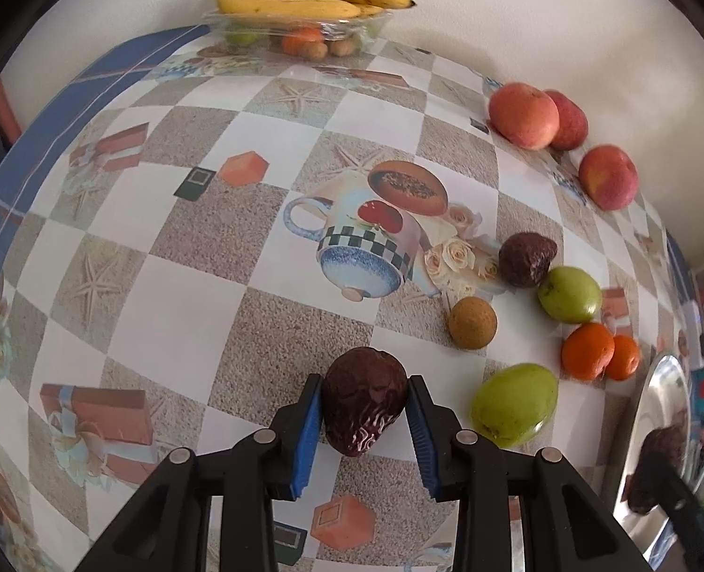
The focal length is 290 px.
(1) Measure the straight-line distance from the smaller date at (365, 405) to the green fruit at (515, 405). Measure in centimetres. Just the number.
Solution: 6.8
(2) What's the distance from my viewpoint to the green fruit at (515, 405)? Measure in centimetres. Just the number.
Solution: 10.4
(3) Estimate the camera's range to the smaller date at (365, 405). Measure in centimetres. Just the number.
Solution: 9.9
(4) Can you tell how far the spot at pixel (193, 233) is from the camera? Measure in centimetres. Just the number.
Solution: 14.3
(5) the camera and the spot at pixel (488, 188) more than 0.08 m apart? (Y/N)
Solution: Y.
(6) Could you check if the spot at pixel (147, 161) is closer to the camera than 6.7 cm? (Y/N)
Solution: N.
